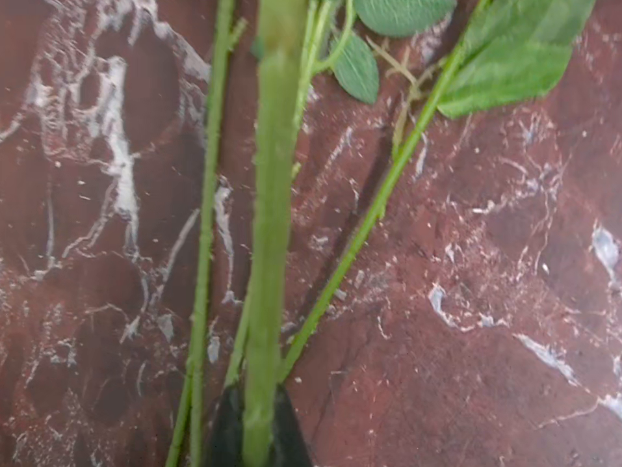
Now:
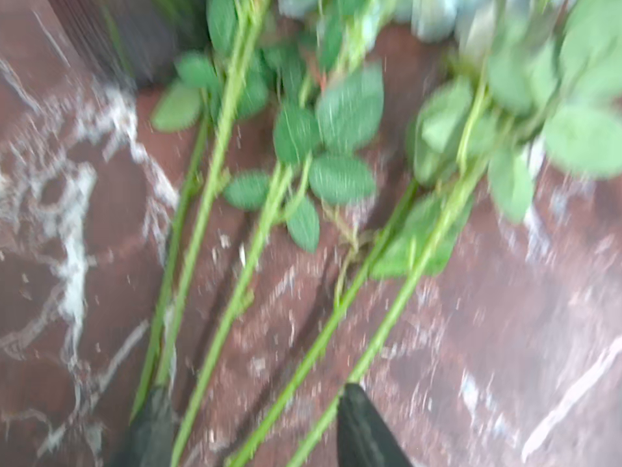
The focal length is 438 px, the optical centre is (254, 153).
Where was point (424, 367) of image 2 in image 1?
[536, 220]
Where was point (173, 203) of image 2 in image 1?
[205, 75]
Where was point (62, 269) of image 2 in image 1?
[111, 167]
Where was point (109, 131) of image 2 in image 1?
[130, 11]
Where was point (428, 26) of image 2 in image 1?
out of view
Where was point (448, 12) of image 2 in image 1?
out of view
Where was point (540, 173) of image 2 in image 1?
out of view
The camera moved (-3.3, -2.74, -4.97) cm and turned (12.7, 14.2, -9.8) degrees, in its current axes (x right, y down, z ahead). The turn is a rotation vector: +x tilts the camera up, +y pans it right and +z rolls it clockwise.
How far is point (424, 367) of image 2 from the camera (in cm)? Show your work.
Same point in image 1: (536, 220)
Lens distortion: small, but non-square pixels can throw off triangulation
Depth by eye ≈ 23.6 cm
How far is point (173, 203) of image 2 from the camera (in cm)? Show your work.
Same point in image 1: (205, 75)
Lens distortion: small
Without the rotation = (205, 75) rotated by (-12.7, -14.2, 9.8) degrees = (98, 154)
Parallax in x = 98 - 173 = -75 px
Pixels from centre = 98 - 254 = -156 px
Depth = (focal length · move right - pixels from centre · move ahead) / parallax = (438 · (-3.3) - (-156) · (-4.97)) / (-75) = (-1445.4 - 775.32) / (-75) = -2220.72 / (-75) = 29.6 cm
